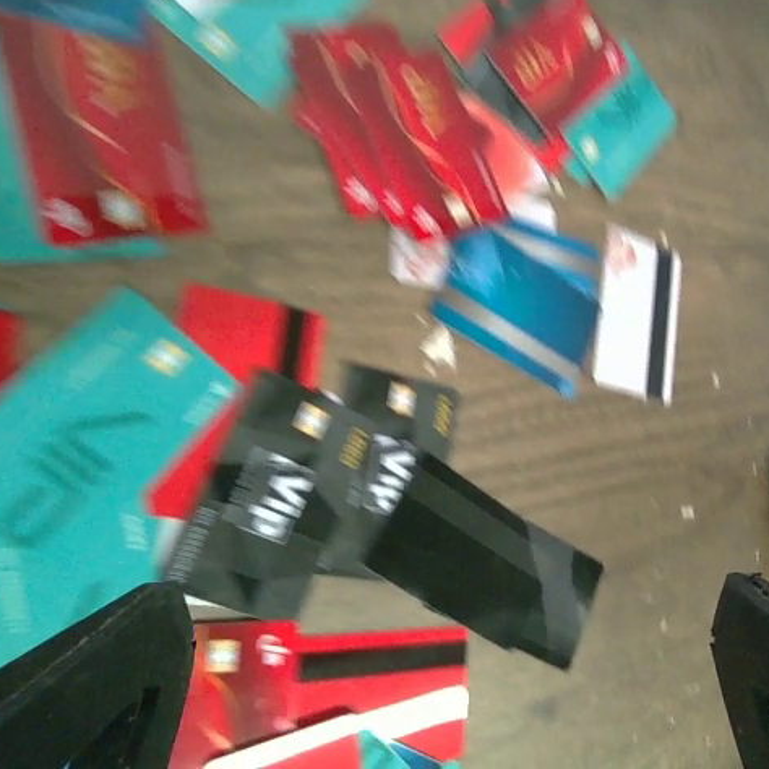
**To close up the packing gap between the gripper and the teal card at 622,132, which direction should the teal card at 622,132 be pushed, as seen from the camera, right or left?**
Left.

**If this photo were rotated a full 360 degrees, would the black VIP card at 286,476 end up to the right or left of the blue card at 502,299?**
Left.

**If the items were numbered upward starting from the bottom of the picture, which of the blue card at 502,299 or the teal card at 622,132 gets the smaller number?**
The blue card.

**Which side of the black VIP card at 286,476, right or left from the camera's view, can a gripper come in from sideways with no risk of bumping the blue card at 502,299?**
Left.

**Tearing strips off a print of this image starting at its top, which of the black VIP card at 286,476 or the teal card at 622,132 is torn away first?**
The teal card.

